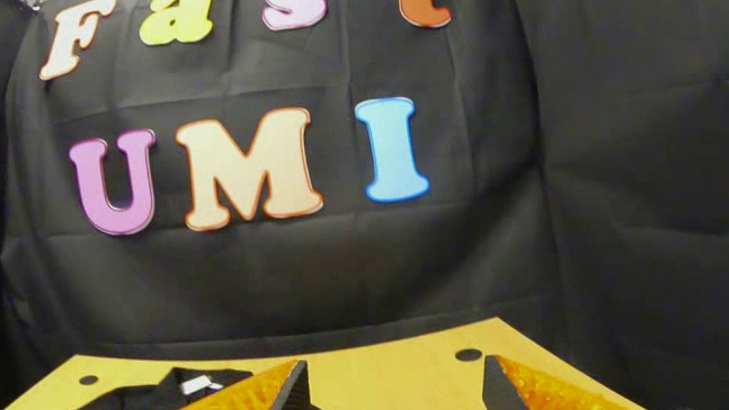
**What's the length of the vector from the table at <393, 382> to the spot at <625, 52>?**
1004 mm

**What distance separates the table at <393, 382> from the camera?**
569 mm

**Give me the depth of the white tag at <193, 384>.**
562 mm

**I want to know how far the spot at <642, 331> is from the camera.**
702 mm

